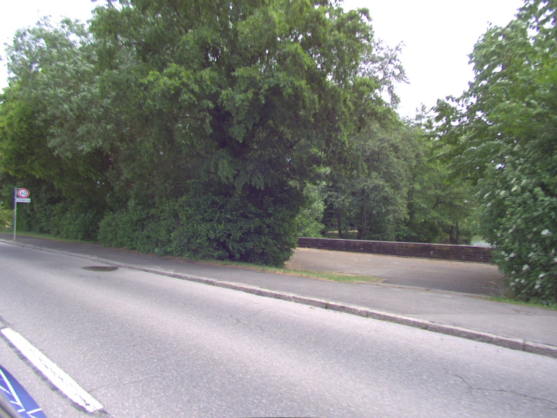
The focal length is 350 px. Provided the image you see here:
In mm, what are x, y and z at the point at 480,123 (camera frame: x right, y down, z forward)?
(5417, -2227, 9225)

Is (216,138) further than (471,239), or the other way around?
(471,239)

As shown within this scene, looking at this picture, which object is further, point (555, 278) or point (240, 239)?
point (240, 239)

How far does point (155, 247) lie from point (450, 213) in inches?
1383

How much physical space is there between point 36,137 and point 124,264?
29.5 ft

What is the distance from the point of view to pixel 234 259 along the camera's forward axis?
522 inches

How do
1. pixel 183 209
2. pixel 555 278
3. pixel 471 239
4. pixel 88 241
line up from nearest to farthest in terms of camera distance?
pixel 555 278 → pixel 183 209 → pixel 88 241 → pixel 471 239

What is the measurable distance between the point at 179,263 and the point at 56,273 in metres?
3.44

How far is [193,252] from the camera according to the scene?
484 inches

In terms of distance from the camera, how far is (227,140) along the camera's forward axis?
11.5 metres

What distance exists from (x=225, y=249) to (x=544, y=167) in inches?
382

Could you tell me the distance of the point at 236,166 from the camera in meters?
10.4

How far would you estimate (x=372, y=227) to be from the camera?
41.9 m

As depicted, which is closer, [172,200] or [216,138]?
[216,138]

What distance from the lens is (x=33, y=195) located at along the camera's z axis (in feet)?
86.5

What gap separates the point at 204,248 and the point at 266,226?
7.49ft

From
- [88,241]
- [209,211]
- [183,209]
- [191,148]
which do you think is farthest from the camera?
[88,241]

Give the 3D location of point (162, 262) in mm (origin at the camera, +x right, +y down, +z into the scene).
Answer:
(-3876, 1743, 11703)

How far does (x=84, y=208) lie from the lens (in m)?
22.9

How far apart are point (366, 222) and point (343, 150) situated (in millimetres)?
27662

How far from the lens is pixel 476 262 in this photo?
1533 centimetres

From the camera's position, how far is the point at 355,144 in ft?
36.3

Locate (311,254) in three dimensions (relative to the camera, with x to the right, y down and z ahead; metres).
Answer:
(1.78, 2.41, 18.78)
